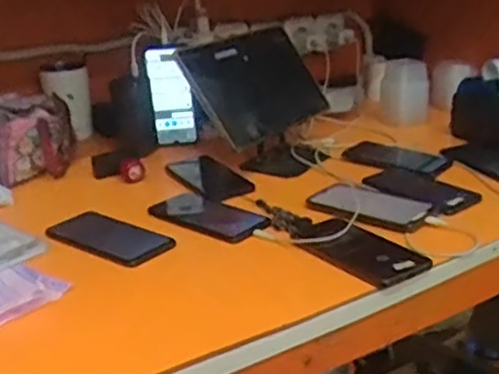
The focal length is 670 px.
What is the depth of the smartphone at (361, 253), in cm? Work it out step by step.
Edges: (291, 234), (432, 266)
Real size across the view ≈ 16.9 cm
Size in pixels = √((432 − 291)² + (266 − 234)²) = 145 px
Depth = focal length × real size / size in pixels = 670 × 16.9 / 145 = 78.1 cm
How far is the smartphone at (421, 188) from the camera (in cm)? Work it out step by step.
Edges: (362, 182), (481, 199)
Real size across the view ≈ 16.9 cm
Size in pixels = √((481 − 362)² + (199 − 182)²) = 120 px
Depth = focal length × real size / size in pixels = 670 × 16.9 / 120 = 94.4 cm
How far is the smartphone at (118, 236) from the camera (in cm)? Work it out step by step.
Edges: (45, 231), (175, 244)
Real size across the view ≈ 16.5 cm
Size in pixels = √((175 − 45)² + (244 − 231)²) = 131 px
Depth = focal length × real size / size in pixels = 670 × 16.5 / 131 = 84.4 cm
